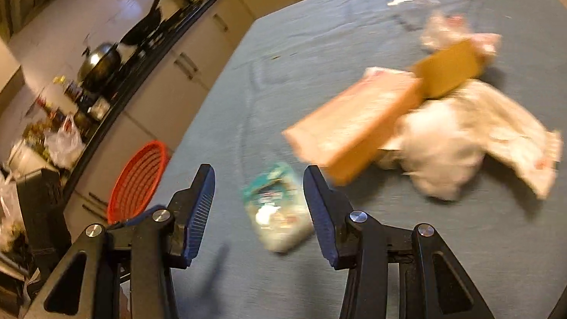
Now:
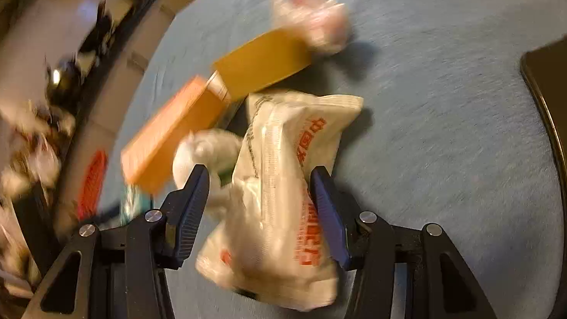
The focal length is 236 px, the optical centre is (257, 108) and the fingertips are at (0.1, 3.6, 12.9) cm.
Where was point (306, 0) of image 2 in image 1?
[459, 23]
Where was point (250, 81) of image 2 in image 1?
[446, 81]
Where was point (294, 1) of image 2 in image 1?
[448, 22]
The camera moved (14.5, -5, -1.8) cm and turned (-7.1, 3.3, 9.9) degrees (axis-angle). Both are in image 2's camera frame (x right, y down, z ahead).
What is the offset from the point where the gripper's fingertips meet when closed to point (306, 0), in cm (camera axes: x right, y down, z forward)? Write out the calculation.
Match in image 1: (459, 23)
Lens distortion: too large to triangulate
Depth ≈ 16.6 cm
Right of the camera ≈ 3.8 cm
Down from the camera ≈ -8.4 cm
From the fingertips = (right, down, depth) − fingertips = (3.8, -8.4, 16.6) − (0.1, 3.6, 12.9) = (3.7, -12.0, 3.7) cm
Is that point where the fingertips would close? no
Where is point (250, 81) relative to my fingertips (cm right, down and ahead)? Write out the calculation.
Match in image 1: (446, 81)
Lens distortion: too large to triangulate
Depth ≈ 15.6 cm
Right of the camera = (x − centre x) × depth ÷ focal length = (250 − 257) × 15.6 ÷ 236 = -0.5 cm
Down from the camera = (y − centre y) × depth ÷ focal length = (81 − 108) × 15.6 ÷ 236 = -1.8 cm
From the fingertips = (right, down, depth) − fingertips = (-0.5, -1.8, 15.6) − (0.1, 3.6, 12.9) = (-0.6, -5.4, 2.7) cm
Is that point where the fingertips would close? no
